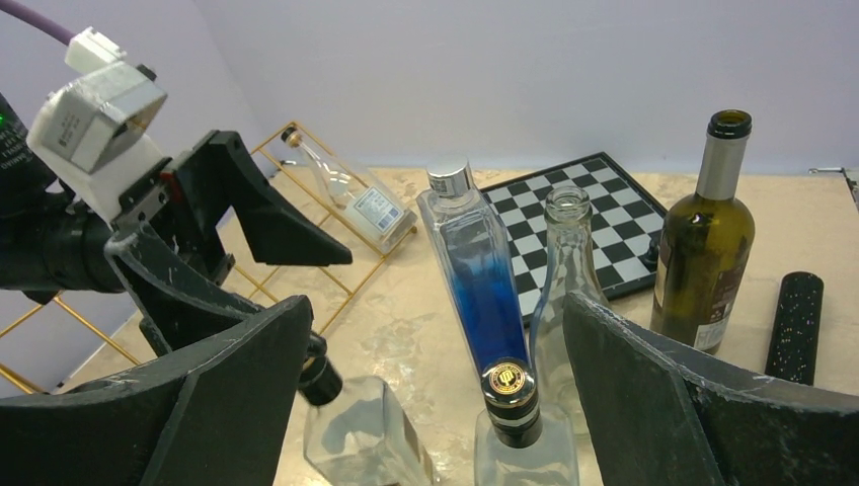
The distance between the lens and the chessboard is 0.675 m.
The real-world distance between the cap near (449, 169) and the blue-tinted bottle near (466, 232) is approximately 0.052 m.
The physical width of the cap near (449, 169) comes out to 0.032 m.
